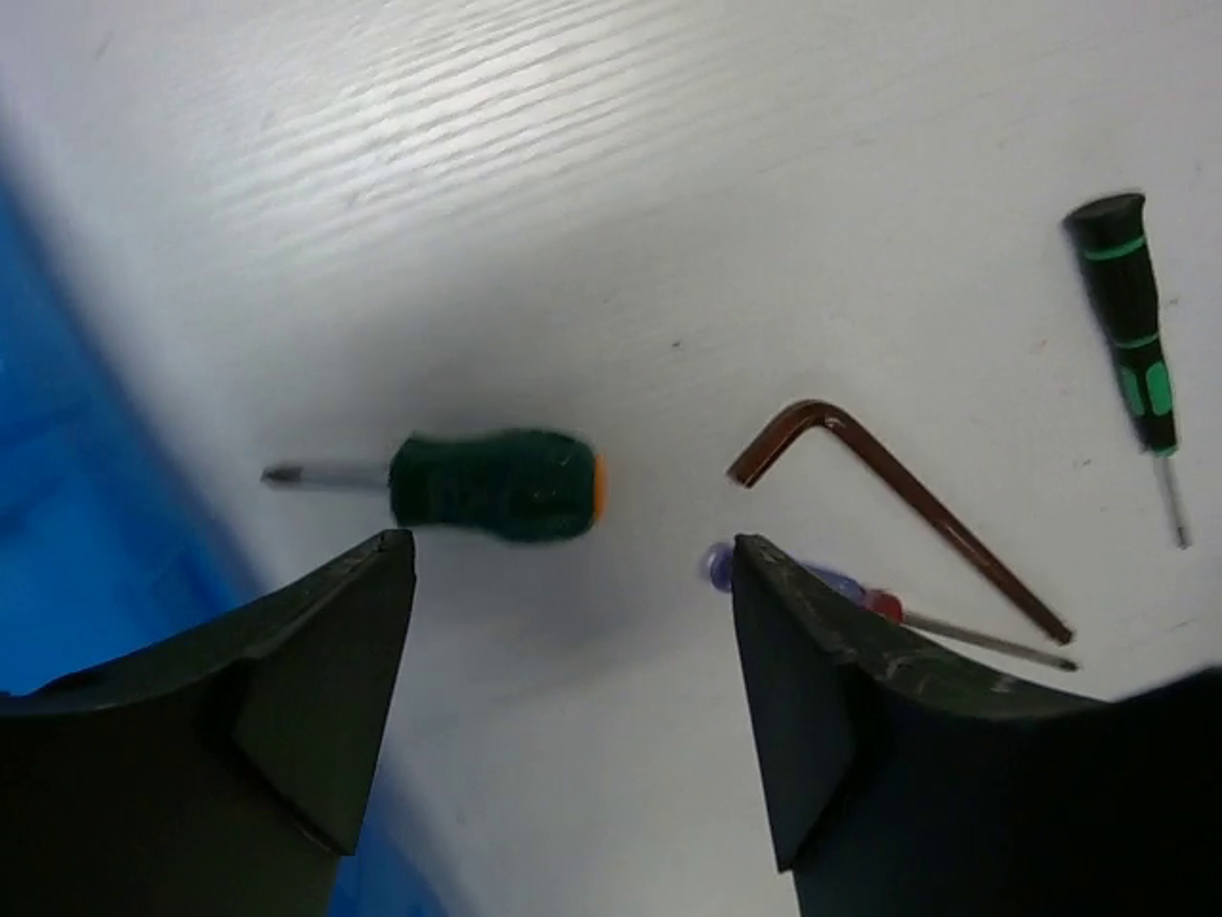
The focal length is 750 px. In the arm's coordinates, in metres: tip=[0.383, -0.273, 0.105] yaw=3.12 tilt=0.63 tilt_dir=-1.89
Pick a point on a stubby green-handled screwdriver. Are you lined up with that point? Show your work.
Stubby green-handled screwdriver: pixel (520, 486)
Where the gripper would land if it went straight down: (532, 463)
Error right in the picture ≈ -0.004 m
Error up in the picture ≈ -0.006 m
Picture right, in the arm's axes = (cos(yaw), sin(yaw)) = (cos(3.12), sin(3.12)) = (-1.000, 0.022)
Picture up, in the arm's axes = (-sin(yaw), cos(yaw)) = (-0.022, -1.000)
Move = error right × picture right + error up × picture up = -0.004 × (-1.000, 0.022) + (-0.006) × (-0.022, -1.000) = (0.004, 0.006) m
Goal = tip + move = (0.383, -0.273) + (0.004, 0.006) = (0.387, -0.267) m
Length of the move = √(0.004² + 0.006²) = 0.007 m
Lined up (within 0.02 m)? 0.007 < 0.02, so yes
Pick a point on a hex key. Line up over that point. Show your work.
Hex key: pixel (804, 415)
Where the gripper would land if it went straight down: (532, 463)
Error right in the picture ≈ 0.092 m
Error up in the picture ≈ 0.005 m
Picture right, in the arm's axes = (cos(yaw), sin(yaw)) = (cos(3.12), sin(3.12)) = (-1.000, 0.022)
Picture up, in the arm's axes = (-sin(yaw), cos(yaw)) = (-0.022, -1.000)
Move = error right × picture right + error up × picture up = 0.092 × (-1.000, 0.022) + 0.005 × (-0.022, -1.000) = (-0.092, -0.003) m
Goal = tip + move = (0.383, -0.273) + (-0.092, -0.003) = (0.291, -0.276) m
Length of the move = √((-0.092)² + (-0.003)²) = 0.092 m
Lined up before the move (within 0.02 m)? 0.092 ≥ 0.02, so no
